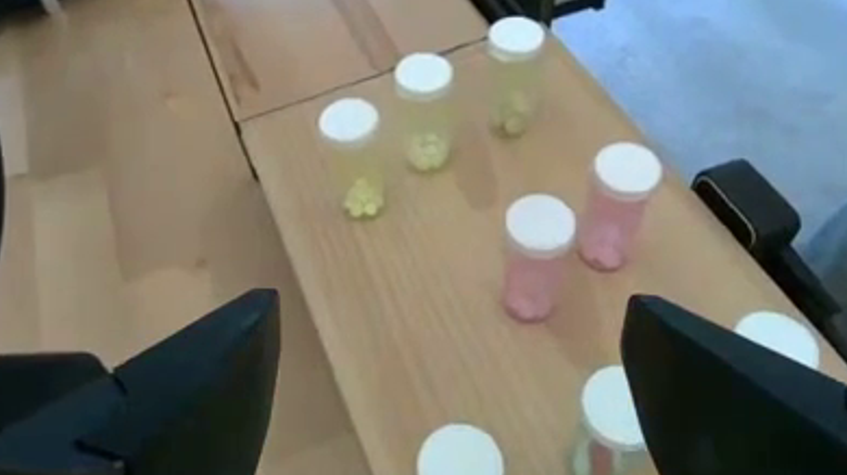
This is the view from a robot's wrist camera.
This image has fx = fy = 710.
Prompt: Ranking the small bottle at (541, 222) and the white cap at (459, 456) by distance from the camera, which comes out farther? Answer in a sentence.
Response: When the small bottle at (541, 222) and the white cap at (459, 456) are compared by camera distance, the farther is the small bottle.

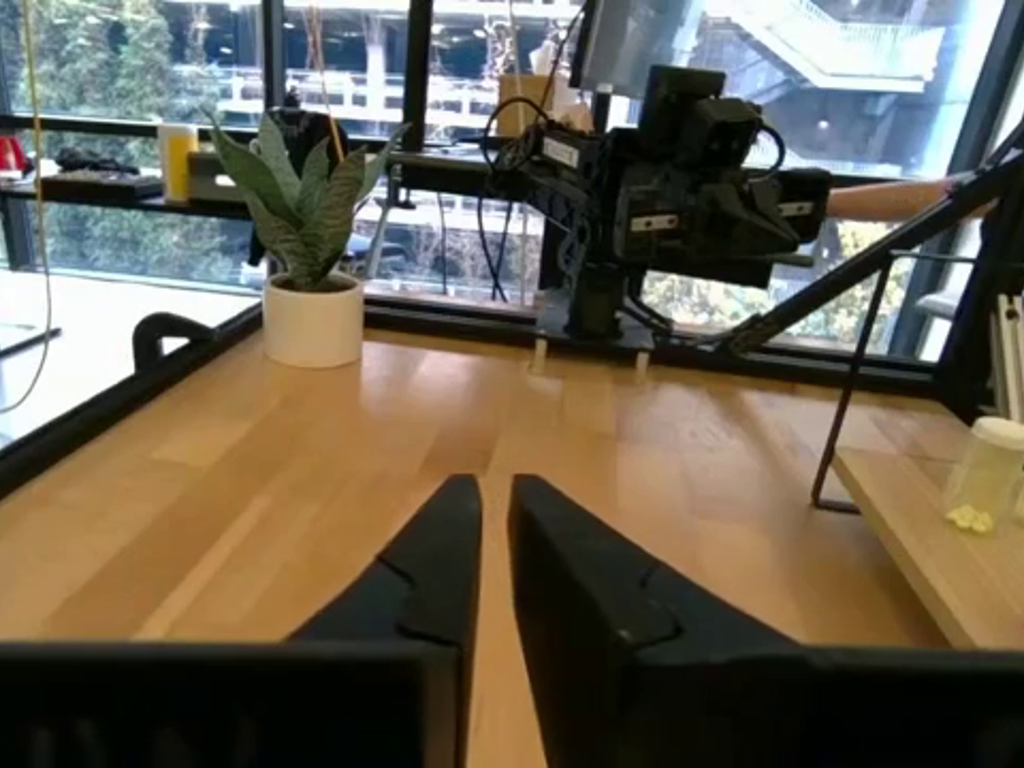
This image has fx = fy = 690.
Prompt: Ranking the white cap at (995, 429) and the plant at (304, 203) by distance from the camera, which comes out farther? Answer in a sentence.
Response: When the white cap at (995, 429) and the plant at (304, 203) are compared by camera distance, the farther is the plant.

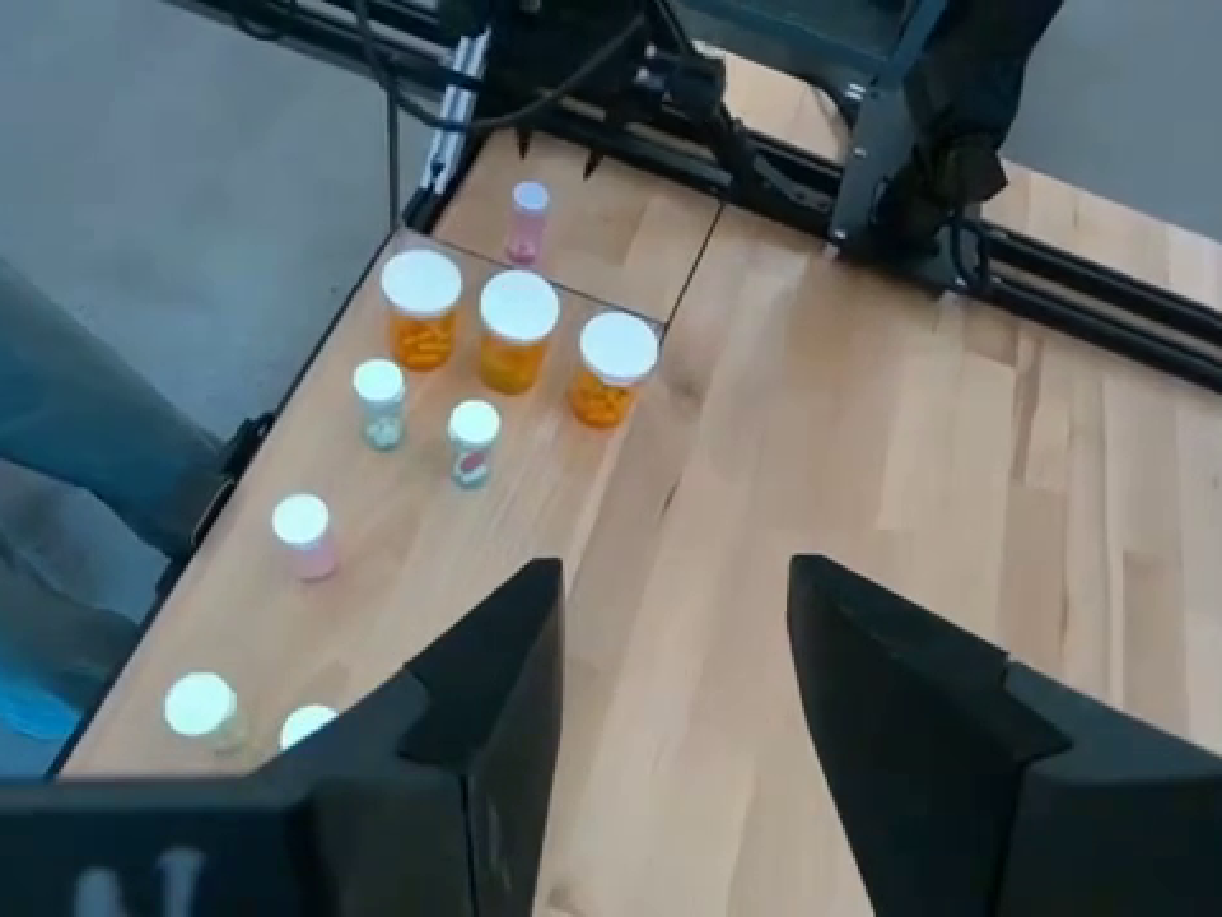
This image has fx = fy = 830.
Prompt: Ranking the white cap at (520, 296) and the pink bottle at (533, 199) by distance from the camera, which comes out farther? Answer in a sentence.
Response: When the white cap at (520, 296) and the pink bottle at (533, 199) are compared by camera distance, the farther is the pink bottle.

